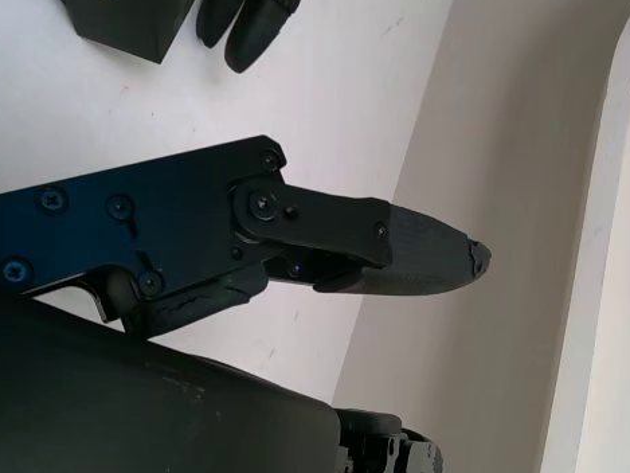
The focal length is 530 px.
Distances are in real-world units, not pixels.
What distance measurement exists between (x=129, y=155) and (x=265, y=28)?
0.101 meters

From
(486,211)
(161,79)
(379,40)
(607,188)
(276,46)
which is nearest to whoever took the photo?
(161,79)

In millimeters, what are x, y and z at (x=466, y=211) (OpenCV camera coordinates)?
(253, -41, 895)

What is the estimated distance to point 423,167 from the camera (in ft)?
3.035

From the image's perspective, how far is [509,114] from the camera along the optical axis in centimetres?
92.5

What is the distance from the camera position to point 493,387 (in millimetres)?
810

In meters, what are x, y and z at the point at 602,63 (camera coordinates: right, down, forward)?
(0.482, -0.289, 0.912)

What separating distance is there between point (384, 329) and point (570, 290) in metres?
0.292

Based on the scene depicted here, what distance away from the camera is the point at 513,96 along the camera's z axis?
3.059 feet

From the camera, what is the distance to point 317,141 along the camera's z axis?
1.586 feet

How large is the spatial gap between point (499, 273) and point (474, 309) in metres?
0.071

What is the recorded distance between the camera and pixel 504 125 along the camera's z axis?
0.922 metres

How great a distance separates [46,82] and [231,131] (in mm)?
144

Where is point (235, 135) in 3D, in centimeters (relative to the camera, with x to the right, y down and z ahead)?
(-5.4, -6.9, 36.5)

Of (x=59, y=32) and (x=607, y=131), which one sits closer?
(x=59, y=32)

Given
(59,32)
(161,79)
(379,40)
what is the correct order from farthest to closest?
(379,40)
(161,79)
(59,32)

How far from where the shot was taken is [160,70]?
291 mm

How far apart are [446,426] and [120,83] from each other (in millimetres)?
722

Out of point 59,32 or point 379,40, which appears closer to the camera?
point 59,32

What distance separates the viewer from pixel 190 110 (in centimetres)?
31.8

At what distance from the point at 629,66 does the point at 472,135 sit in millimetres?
248

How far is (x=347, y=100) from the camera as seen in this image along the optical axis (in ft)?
1.712

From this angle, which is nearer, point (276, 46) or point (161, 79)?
point (161, 79)
